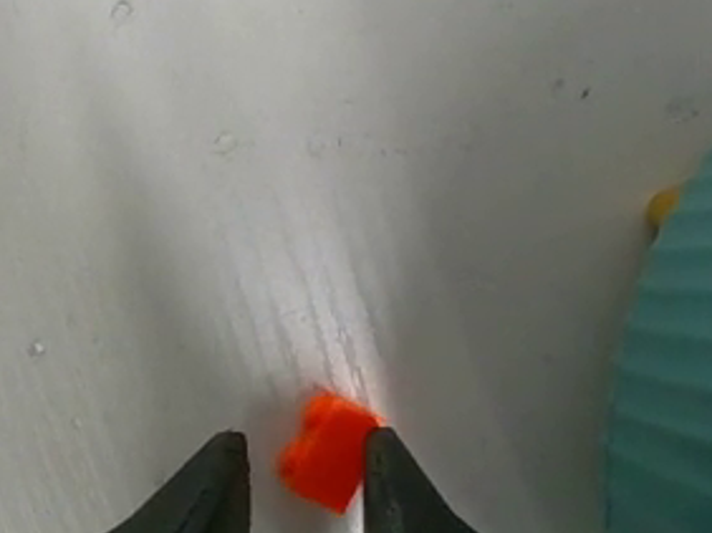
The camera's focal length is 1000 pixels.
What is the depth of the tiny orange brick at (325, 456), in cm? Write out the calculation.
Actual size: about 1.6 cm
Edges: (305, 498), (353, 403)
Apparent size = sqrt((353 - 305)^2 + (498 - 403)^2) = 106 px
Distance from the camera = focal length * actual size / apparent size = 1000 * 1.6 / 106 = 15.1 cm
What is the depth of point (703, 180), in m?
0.14
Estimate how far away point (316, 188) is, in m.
0.15
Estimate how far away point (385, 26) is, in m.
0.15
